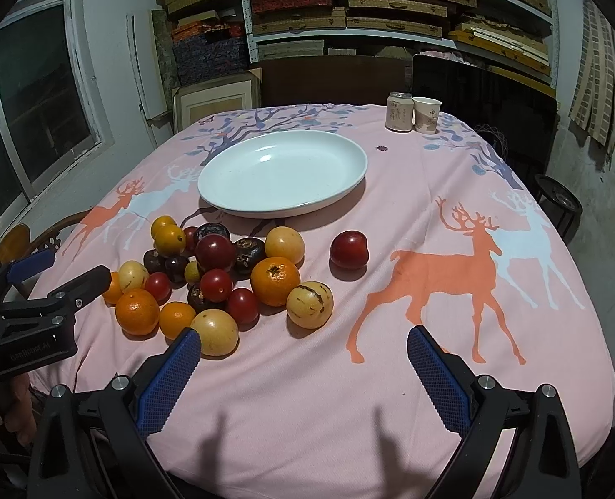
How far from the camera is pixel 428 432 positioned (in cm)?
13.2

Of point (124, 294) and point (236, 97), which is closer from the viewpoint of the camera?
point (124, 294)

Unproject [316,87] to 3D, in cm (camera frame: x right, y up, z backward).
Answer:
(5.0, 92.8, -125.8)

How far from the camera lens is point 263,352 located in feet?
0.650

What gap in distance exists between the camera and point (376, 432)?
0.460 feet

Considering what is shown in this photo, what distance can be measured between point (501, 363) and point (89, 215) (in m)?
0.664

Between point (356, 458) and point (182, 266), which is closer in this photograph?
point (356, 458)

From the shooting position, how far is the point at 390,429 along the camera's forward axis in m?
0.140

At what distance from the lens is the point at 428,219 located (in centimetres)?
28.3

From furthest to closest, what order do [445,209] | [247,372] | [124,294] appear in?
1. [445,209]
2. [124,294]
3. [247,372]

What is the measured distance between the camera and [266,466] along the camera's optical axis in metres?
0.124

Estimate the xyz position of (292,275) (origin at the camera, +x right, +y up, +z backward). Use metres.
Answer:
(-0.013, -0.023, -0.220)

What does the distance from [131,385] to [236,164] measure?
421mm

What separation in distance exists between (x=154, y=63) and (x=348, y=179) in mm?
1744

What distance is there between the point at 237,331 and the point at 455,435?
19.3cm

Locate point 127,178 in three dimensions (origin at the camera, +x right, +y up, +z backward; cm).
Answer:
(-40.7, 16.5, -46.1)

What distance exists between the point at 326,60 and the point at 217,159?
1.199 metres

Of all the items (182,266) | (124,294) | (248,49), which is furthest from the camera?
(248,49)

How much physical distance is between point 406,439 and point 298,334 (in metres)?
0.124

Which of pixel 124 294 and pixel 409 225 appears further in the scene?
pixel 409 225

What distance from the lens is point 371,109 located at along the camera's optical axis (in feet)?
2.159

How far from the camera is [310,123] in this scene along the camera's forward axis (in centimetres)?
58.9

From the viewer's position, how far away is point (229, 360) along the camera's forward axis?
19.1cm
